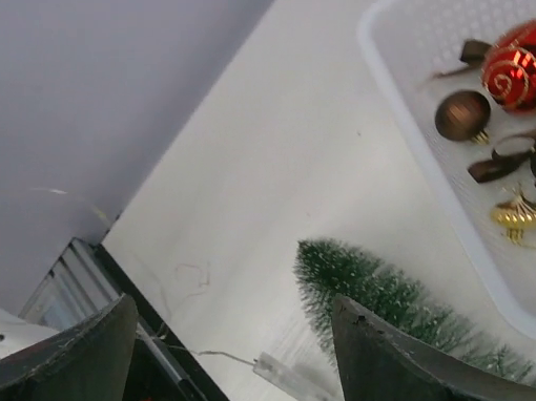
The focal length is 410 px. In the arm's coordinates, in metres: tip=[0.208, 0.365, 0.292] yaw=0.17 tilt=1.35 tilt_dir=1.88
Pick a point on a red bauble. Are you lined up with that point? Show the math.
Red bauble: at (531, 67)
Where the gripper would land if it went straight down: (401, 387)
Gap right in the picture: about 0.154 m
Gap up in the picture: about 0.226 m
Picture right, in the arm's axes = (cos(yaw), sin(yaw)) = (cos(0.17), sin(0.17)) = (0.986, 0.169)
Picture up, in the arm's axes = (-sin(yaw), cos(yaw)) = (-0.169, 0.986)
Move = gap right * picture right + gap up * picture up = 0.154 * (0.986, 0.169) + 0.226 * (-0.169, 0.986) = (0.114, 0.249) m
Goal = tip + move = (0.208, 0.365) + (0.114, 0.249) = (0.322, 0.614) m
Length of the move = sqrt(0.114^2 + 0.249^2) = 0.274 m
Lined up (within 0.02 m)? 0.274 >= 0.02, so no
